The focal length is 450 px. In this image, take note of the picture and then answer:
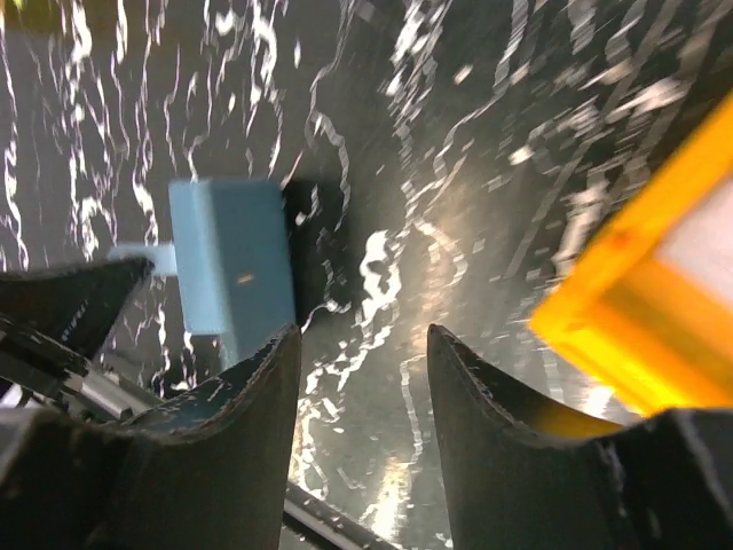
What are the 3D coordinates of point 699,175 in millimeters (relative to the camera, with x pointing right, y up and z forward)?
(85, 27, 115)

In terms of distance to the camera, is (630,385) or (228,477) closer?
(228,477)

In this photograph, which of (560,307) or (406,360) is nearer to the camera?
(560,307)

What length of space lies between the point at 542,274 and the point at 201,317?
20.1 centimetres

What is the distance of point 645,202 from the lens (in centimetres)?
12.3

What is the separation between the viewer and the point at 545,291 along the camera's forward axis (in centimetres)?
21.8

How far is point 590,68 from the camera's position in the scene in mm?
190

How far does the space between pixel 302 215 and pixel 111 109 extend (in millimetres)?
204

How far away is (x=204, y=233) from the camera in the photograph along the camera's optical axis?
23.7cm

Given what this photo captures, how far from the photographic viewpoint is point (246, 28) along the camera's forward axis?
274 mm

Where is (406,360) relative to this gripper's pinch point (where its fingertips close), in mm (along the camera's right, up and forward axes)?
(22, -28, 115)

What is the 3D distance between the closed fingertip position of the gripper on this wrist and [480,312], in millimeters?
105

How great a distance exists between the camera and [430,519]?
279 millimetres

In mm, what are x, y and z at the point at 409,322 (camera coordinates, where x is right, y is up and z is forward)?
(22, -25, 258)

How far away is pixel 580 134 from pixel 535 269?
0.210 ft

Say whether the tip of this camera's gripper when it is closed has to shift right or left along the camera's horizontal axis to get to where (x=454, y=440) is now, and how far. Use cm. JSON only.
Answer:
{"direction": "right", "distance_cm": 2.1}

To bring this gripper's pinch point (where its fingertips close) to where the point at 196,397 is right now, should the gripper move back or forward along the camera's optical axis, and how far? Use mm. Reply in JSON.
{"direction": "back", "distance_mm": 61}

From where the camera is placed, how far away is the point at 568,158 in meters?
0.201

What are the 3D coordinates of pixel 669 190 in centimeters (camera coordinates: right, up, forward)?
(8.0, 2.4, 11.9)

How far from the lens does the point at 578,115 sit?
19.6 centimetres

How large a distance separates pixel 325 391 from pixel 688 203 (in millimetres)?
235

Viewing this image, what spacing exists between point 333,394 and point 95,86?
311 millimetres

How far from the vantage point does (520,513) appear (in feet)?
0.209

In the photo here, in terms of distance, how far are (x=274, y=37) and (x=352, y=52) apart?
2.22 inches

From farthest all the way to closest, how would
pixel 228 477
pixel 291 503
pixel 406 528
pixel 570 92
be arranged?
pixel 291 503 > pixel 406 528 > pixel 570 92 > pixel 228 477

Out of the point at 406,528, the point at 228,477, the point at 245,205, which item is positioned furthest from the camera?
the point at 406,528

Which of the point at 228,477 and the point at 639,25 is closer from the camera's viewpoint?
the point at 228,477
